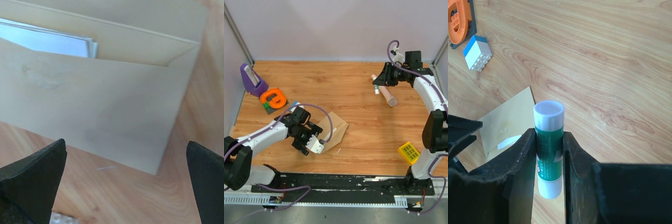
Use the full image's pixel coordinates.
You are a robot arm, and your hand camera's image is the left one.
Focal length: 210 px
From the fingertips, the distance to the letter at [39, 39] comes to 4 inches.
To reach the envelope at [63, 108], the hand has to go left.
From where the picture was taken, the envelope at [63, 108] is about 7 inches away.
